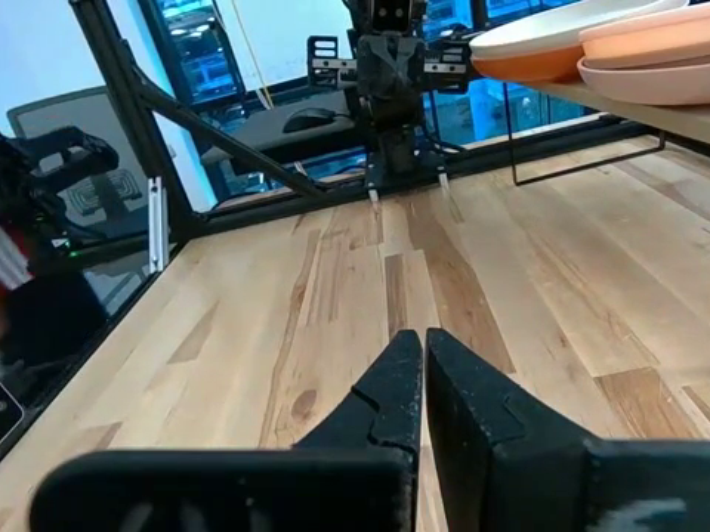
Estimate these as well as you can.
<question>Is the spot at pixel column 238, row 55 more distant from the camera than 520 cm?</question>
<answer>no</answer>
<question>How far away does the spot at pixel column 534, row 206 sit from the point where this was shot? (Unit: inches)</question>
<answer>about 22.1 in</answer>
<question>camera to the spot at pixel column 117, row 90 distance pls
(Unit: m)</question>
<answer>about 0.686 m</answer>
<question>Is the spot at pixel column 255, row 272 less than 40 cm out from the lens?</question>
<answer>no</answer>
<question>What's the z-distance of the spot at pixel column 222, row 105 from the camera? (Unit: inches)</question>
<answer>about 132.4 in</answer>
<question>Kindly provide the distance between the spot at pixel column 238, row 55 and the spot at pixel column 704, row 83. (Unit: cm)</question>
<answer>about 325.7 cm</answer>
